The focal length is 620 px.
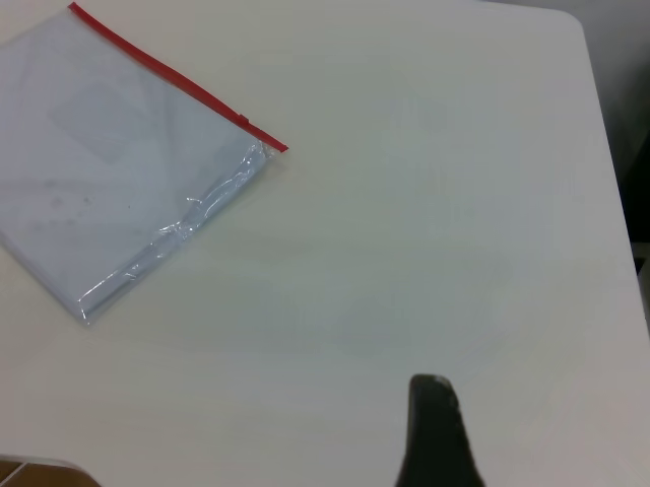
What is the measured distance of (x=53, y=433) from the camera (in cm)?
44.9

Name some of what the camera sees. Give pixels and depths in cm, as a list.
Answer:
- bag (113,152): 57.4 cm

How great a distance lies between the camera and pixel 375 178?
0.57 m

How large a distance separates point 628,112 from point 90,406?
0.90 m

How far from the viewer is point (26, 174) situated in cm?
56.0

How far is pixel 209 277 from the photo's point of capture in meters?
0.52

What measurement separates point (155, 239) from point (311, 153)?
0.543ft

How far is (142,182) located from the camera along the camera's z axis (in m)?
0.56

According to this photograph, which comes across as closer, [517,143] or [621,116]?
[517,143]

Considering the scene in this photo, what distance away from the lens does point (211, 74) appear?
631 mm

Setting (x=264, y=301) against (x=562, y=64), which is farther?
(x=562, y=64)

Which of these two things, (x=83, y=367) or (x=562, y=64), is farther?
(x=562, y=64)

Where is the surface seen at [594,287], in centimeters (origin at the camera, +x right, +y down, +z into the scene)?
(23.1, 3.3, 52.5)

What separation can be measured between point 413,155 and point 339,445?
281 millimetres

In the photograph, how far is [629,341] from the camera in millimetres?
502

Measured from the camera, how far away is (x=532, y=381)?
0.48 m

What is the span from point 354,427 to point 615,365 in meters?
0.21

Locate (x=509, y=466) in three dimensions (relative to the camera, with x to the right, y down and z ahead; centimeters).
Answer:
(13.6, 15.7, 44.8)
